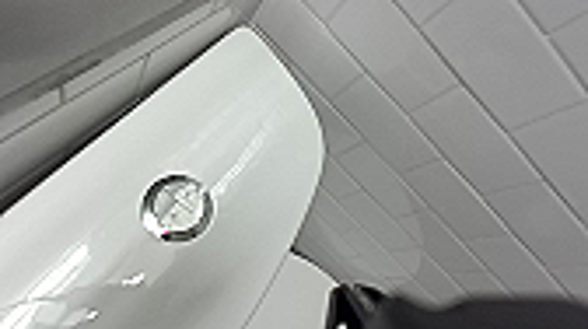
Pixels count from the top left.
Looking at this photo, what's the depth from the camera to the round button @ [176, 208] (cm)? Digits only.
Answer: 26.7
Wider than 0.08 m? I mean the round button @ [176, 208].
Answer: no
